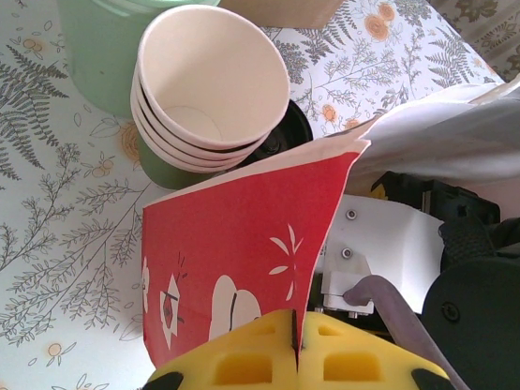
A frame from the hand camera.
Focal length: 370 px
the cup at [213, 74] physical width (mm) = 87
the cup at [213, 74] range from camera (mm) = 264
